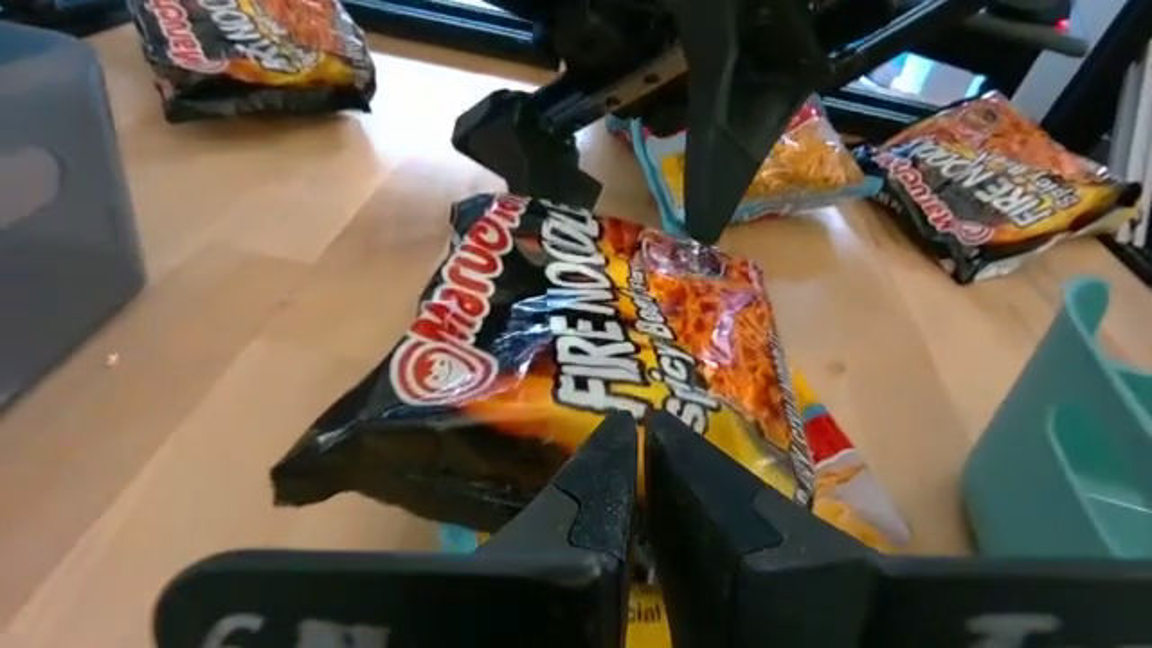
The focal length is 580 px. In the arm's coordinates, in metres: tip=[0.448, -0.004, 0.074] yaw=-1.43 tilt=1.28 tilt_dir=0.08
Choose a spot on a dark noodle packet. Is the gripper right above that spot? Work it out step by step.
Dark noodle packet: pixel (594, 362)
Where the gripper would land: (566, 630)
Offset right in the image ≈ -0.005 m, after correcting for the viewing angle (in raw pixels, the point is right of the landing spot)
Offset up in the image ≈ 0.027 m
Image right, in the arm's axes = (cos(yaw), sin(yaw)) = (cos(-1.43), sin(-1.43)) = (0.140, -0.990)
Image up, in the arm's axes = (-sin(yaw), cos(yaw)) = (0.990, 0.140)
Move = offset right × image right + offset up × image up = -0.005 × (0.140, -0.990) + 0.027 × (0.990, 0.140) = (0.026, 0.009) m
Goal = tip + move = (0.448, -0.004) + (0.026, 0.009) = (0.474, 0.005) m
Length of the move = √(0.026² + 0.009²) = 0.028 m
Lined up (within 0.02 m)? 0.028 ≥ 0.02, so no
